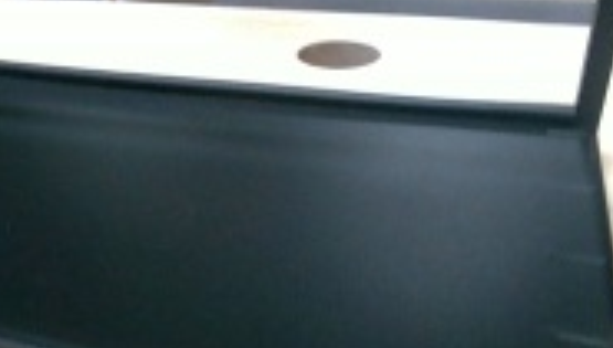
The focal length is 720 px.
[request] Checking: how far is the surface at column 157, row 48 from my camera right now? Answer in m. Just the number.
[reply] 0.306
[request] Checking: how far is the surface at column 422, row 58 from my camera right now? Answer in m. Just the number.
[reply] 0.292
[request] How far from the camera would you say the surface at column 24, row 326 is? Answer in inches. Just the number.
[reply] 5.4
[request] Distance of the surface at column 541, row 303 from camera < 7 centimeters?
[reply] No
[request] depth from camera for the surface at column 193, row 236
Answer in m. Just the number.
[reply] 0.165
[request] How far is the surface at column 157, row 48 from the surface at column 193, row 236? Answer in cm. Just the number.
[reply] 16.2
